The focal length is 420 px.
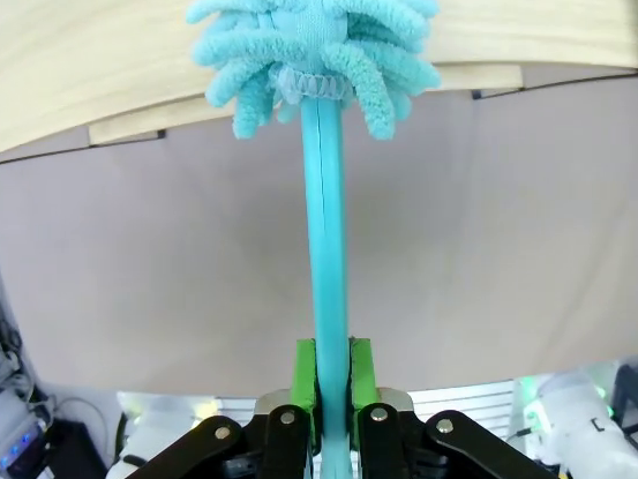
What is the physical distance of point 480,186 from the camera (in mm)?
488

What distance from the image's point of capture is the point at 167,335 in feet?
1.95

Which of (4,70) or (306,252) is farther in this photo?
(306,252)

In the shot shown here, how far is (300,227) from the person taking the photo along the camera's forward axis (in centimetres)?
52.6

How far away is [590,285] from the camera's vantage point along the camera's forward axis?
19.88 inches

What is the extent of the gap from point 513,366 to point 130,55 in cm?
59.9

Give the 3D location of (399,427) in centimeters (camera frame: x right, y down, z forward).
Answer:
(2.1, 4.9, 10.1)

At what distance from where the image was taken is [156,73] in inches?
6.23

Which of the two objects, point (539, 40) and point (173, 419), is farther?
point (173, 419)

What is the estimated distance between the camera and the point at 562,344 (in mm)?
532

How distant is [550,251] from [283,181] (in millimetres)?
363

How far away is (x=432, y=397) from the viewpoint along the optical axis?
0.74 metres

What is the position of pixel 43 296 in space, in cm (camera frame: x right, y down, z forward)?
(-47.2, 9.5, 60.5)

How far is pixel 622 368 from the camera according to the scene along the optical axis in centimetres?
147.7

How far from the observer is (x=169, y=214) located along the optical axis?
540 millimetres

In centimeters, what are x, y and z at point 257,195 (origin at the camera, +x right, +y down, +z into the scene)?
(-7.7, -5.5, 52.1)

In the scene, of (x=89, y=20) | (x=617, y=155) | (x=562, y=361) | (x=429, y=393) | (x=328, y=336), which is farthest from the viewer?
(x=429, y=393)

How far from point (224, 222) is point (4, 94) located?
1.227 feet

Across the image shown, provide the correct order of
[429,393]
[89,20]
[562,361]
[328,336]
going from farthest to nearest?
[429,393] > [562,361] > [89,20] > [328,336]

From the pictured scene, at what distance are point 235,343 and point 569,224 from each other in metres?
0.49

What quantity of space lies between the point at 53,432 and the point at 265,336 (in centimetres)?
193.1

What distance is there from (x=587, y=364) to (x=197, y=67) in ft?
2.15

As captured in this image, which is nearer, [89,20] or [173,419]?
[89,20]
